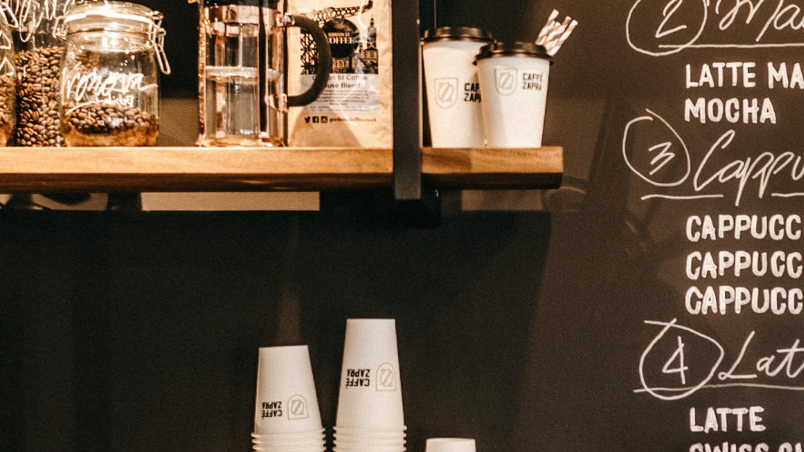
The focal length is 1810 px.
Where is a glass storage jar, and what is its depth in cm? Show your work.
Pixel: (111, 74)
Opposite edges: (104, 143), (118, 5)
Span in the image = √((118 - 104)² + (143 - 5)²) = 139 px
Physical span ≈ 15.9 cm
Distance from the camera = focal length × physical span / span in the image = 1810 × 15.9 / 139 = 207.0 cm
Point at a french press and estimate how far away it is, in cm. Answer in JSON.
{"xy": [249, 54], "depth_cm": 208.5}
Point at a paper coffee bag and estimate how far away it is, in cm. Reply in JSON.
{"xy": [344, 10], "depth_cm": 220.6}
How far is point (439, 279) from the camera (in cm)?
227.8
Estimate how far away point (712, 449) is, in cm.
227.1
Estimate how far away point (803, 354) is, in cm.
227.7
